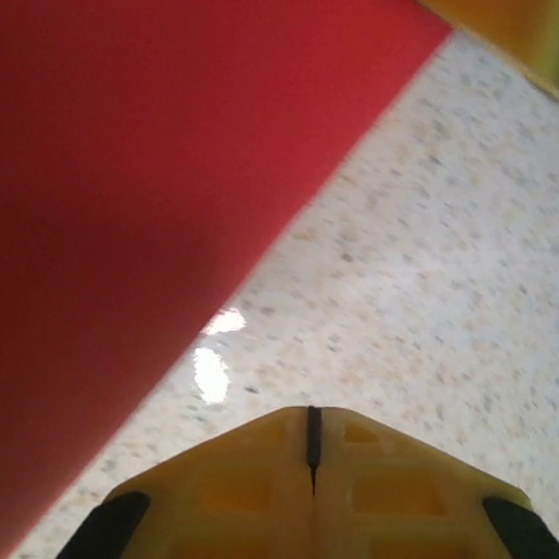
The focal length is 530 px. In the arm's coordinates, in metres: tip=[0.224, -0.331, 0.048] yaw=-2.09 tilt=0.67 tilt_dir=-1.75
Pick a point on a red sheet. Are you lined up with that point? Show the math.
Red sheet: at (114, 99)
Going straight down, the gripper lands at: (218, 358)
Gap right in the picture: about -0.019 m
Gap up in the picture: about 0.057 m
Picture right, in the arm's axes = (cos(yaw), sin(yaw)) = (cos(-2.09), sin(-2.09)) = (-0.496, -0.868)
Picture up, in the arm's axes = (-sin(yaw), cos(yaw)) = (0.868, -0.496)
Move = gap right * picture right + gap up * picture up = -0.019 * (-0.496, -0.868) + 0.057 * (0.868, -0.496) = (0.059, -0.012) m
New position = tip + move = (0.224, -0.331) + (0.059, -0.012) = (0.283, -0.343) m
Distance to move = sqrt(0.059^2 + (-0.012)^2) = 0.060 m
Lined up (within 0.02 m)? 0.060 >= 0.02, so no
